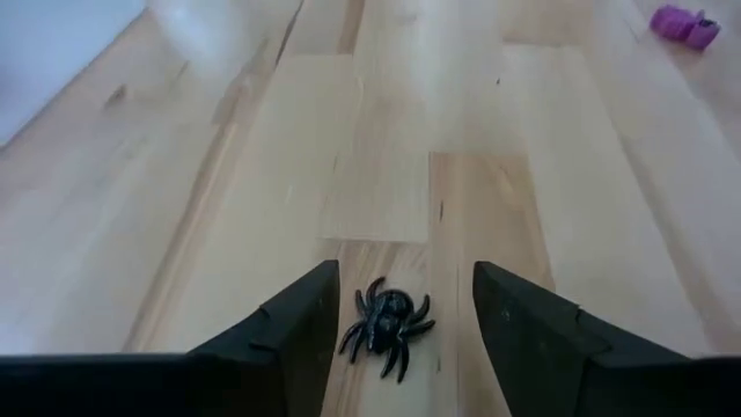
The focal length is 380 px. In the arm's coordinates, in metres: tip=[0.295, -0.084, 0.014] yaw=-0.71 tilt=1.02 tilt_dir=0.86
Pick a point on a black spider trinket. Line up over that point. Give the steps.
Black spider trinket: pixel (388, 324)
Going straight down, the gripper lands at: (404, 306)
Offset right in the image: about -0.006 m
Offset up in the image: about -0.007 m
Image right, in the arm's axes = (cos(yaw), sin(yaw)) = (cos(-0.71), sin(-0.71)) = (0.758, -0.652)
Image up, in the arm's axes = (-sin(yaw), cos(yaw)) = (0.652, 0.758)
Move = offset right * image right + offset up * image up = -0.006 * (0.758, -0.652) + (-0.007) * (0.652, 0.758) = (-0.009, -0.001) m
New position = tip + move = (0.295, -0.084) + (-0.009, -0.001) = (0.286, -0.085) m
Length of the move = sqrt((-0.009)^2 + (-0.001)^2) = 0.009 m
Already lined up (within 0.02 m)? 0.009 < 0.02, so yes
